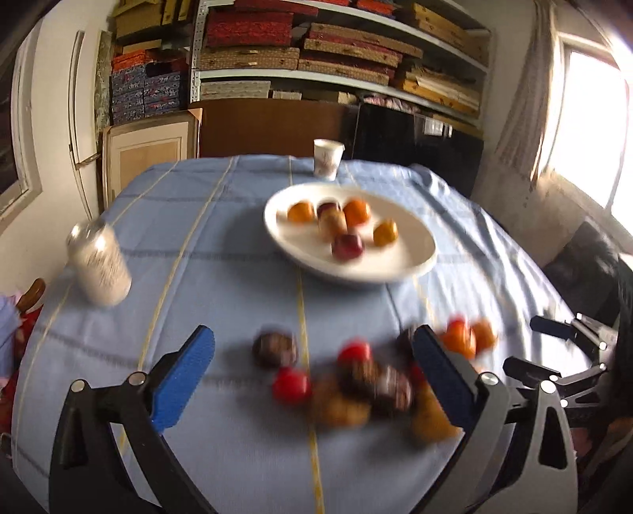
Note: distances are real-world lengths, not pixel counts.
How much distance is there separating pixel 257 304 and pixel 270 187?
1.026 feet

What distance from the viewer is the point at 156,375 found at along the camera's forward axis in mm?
65

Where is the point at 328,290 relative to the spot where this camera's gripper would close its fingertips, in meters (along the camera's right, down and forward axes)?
(0.019, -0.001, 0.151)

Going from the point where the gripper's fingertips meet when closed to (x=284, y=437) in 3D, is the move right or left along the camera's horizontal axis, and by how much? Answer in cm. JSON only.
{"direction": "left", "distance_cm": 2.2}

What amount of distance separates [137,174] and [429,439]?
155.7 cm

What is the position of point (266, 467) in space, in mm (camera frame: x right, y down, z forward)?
(-34, 151, 127)

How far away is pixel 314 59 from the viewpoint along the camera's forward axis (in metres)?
1.00

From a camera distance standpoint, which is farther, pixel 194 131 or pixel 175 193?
pixel 194 131

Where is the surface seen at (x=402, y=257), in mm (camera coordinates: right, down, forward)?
(131, -5, 342)

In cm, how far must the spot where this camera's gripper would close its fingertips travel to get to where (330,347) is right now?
10.6

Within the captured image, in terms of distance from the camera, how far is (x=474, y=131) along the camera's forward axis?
1.30m

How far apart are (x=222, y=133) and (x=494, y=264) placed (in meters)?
1.34

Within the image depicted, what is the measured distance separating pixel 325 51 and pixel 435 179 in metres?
0.99

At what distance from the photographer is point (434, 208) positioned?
0.53 meters

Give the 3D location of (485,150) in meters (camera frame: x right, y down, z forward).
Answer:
(1.252, -0.801, 1.310)

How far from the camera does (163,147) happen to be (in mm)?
1036

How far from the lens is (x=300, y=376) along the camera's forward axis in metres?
0.17

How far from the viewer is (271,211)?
1.124 feet

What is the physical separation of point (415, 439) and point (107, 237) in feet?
1.15

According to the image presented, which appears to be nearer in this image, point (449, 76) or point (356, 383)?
point (356, 383)

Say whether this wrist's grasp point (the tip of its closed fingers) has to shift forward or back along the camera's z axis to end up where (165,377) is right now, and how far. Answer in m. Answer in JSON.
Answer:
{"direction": "back", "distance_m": 0.065}

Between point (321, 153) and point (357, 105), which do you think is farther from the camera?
point (357, 105)

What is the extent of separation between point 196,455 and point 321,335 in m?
0.16

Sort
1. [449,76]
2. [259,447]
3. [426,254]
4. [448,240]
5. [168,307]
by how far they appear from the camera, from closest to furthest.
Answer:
[259,447] < [168,307] < [426,254] < [448,240] < [449,76]

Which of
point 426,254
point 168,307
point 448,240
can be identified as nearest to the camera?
point 168,307

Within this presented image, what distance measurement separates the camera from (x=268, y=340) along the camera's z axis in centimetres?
19.7

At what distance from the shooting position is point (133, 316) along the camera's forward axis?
0.681 ft
